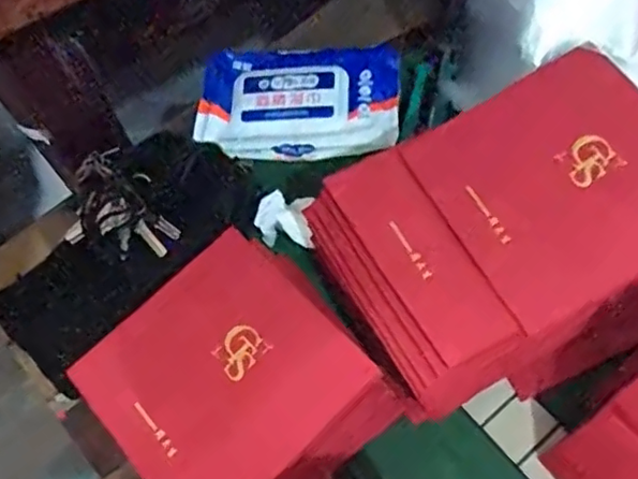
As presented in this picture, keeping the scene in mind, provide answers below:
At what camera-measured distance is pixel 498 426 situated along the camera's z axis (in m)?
0.412

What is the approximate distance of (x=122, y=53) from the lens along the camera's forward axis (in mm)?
453

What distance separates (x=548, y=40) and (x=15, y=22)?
13.13 inches

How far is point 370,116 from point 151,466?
304 mm

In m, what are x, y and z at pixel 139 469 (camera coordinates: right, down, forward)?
(-0.116, 0.150, 0.410)

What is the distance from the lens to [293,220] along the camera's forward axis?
1.501 feet

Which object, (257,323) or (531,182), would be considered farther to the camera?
(257,323)

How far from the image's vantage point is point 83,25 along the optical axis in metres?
0.419

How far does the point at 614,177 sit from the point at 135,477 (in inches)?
13.89

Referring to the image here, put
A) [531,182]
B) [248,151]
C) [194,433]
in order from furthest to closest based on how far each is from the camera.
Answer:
[248,151], [194,433], [531,182]

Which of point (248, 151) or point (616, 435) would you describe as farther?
point (248, 151)

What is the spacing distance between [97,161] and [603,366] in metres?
0.382

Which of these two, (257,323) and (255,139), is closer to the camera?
(257,323)

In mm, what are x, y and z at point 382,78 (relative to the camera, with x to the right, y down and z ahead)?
(52, -131, 515)

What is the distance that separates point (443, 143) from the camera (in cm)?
39.1

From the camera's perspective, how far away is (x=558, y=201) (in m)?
0.376

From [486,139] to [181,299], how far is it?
0.720 ft

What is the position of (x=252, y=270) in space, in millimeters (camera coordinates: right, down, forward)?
(-46, 21, 435)

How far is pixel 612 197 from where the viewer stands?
36.9 centimetres

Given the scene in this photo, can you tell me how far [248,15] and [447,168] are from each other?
21.2cm

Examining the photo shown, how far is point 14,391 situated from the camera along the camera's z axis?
954 millimetres

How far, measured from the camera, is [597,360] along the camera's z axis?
16.36 inches

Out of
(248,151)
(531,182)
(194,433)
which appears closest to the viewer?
(531,182)
